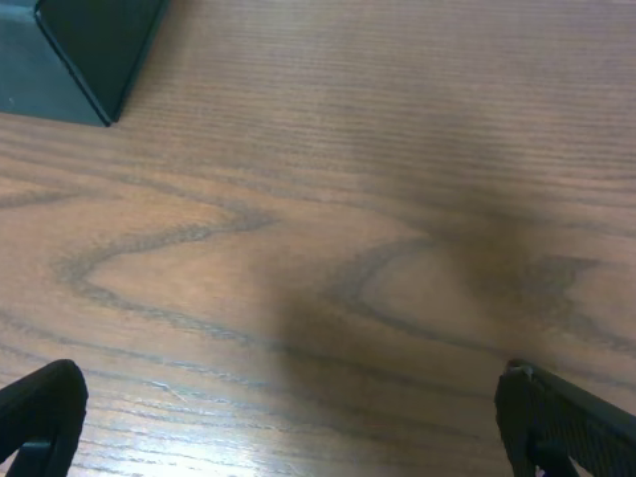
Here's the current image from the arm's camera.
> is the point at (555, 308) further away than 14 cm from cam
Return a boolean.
True
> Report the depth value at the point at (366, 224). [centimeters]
Roughly 22.5 cm.
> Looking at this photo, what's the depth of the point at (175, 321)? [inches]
Roughly 8.1 in.
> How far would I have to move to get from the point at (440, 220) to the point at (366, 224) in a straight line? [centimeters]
3.8 cm
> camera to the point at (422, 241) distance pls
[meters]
Approximately 0.222 m.
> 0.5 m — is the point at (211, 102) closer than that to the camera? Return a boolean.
True
